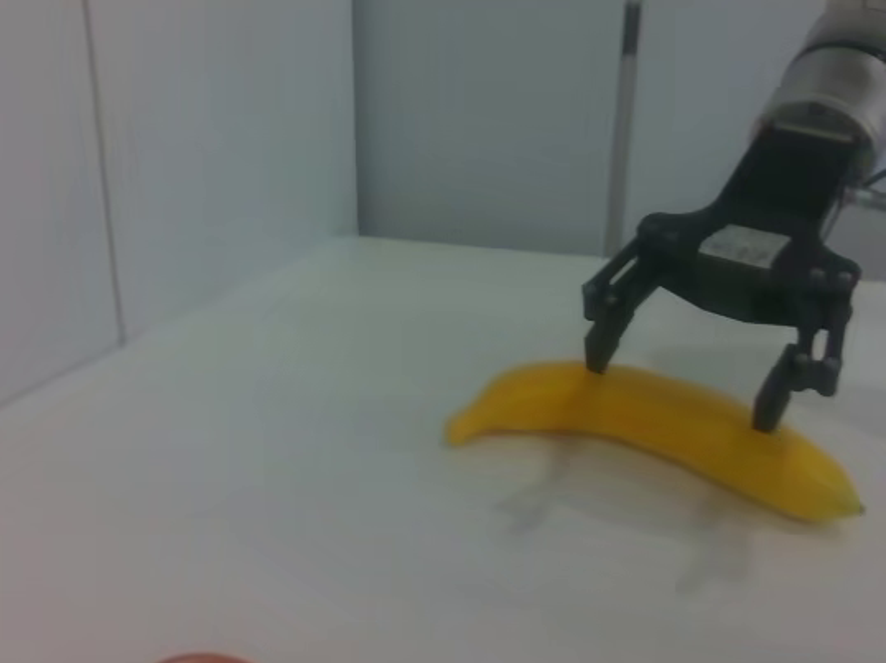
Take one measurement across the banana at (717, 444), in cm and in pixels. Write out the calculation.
Real size ≈ 16.6 cm
Opposite edges: (481, 393), (845, 472)
Size in the image = sqrt((845 - 481)^2 + (472 - 393)^2) = 372 px
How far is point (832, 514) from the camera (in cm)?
42.0
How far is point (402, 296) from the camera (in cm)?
73.9
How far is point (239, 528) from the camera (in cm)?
43.6
